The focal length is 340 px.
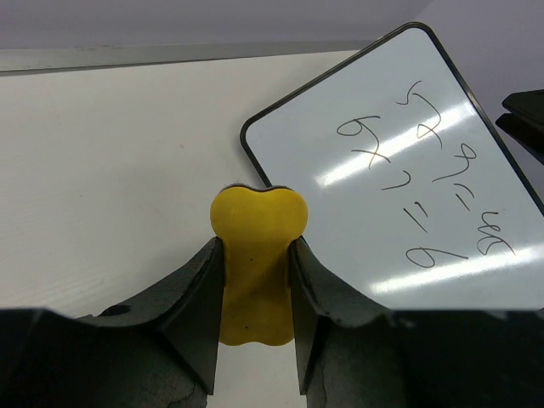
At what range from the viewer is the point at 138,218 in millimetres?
278

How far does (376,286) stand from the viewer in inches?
12.42

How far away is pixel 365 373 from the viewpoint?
4.6 centimetres

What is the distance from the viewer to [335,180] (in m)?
0.314

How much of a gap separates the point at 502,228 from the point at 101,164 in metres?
0.363

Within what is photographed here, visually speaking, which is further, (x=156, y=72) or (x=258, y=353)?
(x=156, y=72)

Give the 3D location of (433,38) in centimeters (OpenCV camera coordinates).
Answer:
(15.5, -16.1, 31.5)

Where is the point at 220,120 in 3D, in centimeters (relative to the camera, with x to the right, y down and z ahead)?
(-5.2, -9.2, 35.1)

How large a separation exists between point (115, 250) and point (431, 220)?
280mm

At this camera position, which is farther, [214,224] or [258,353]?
[258,353]

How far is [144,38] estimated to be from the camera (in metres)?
0.345

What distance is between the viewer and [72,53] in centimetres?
30.3

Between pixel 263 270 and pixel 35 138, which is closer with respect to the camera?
pixel 263 270

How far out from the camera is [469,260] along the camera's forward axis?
0.308m

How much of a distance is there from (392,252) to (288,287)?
8.05 inches

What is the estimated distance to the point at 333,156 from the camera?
31.4 centimetres

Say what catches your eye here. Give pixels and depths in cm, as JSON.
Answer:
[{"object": "yellow eraser", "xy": [257, 217], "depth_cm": 13.5}]

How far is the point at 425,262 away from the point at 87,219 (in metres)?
0.296
